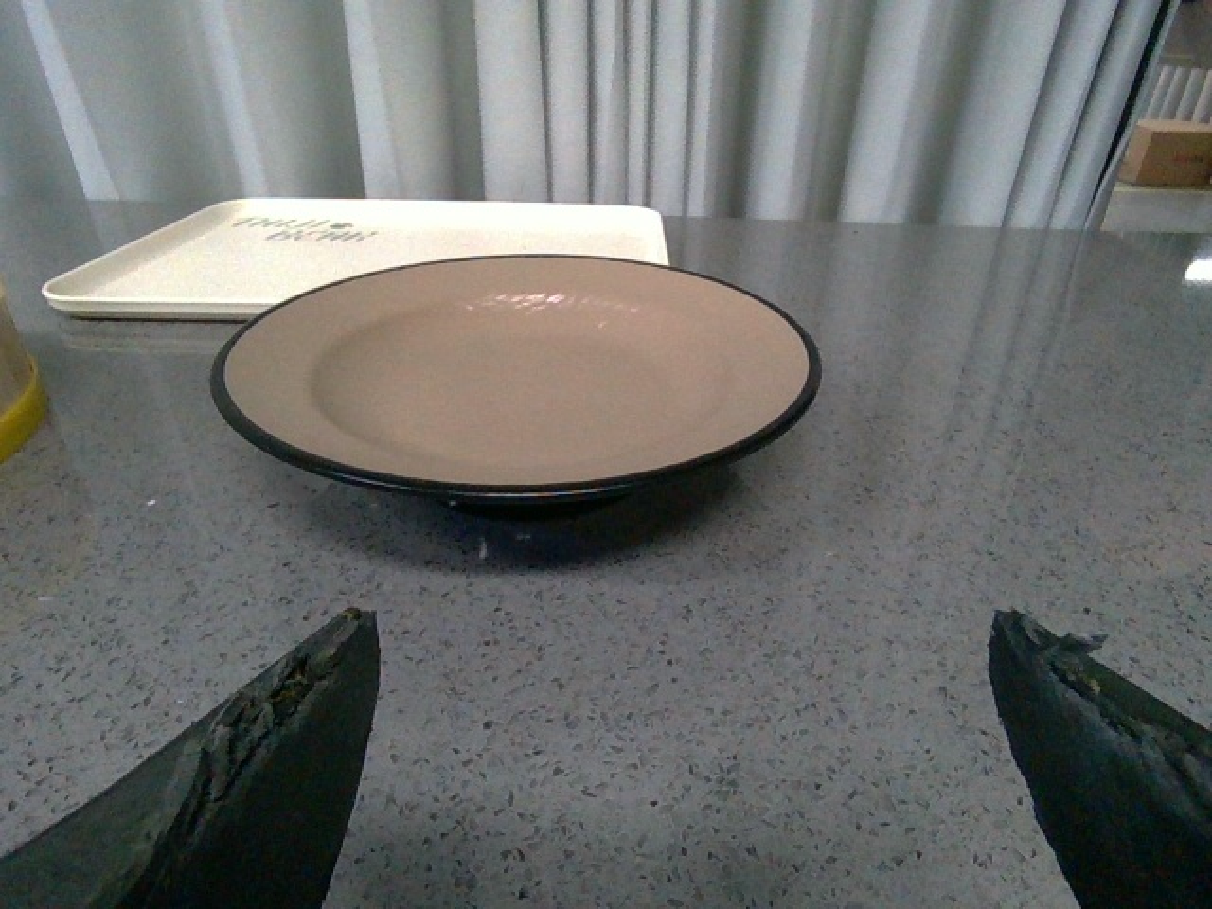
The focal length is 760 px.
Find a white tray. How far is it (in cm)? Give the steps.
Pixel: (286, 247)
Opposite edges: (45, 285), (642, 207)
Size in the image = sqrt((642 - 45)^2 + (285 - 207)^2) = 602 px
Physical size ≈ 43.7 cm
Distance from the camera = focal length * physical size / size in the image = 760 * 43.7 / 602 = 55.2 cm
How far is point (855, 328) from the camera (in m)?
0.46
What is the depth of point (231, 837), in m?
0.07
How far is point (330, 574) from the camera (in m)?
0.25
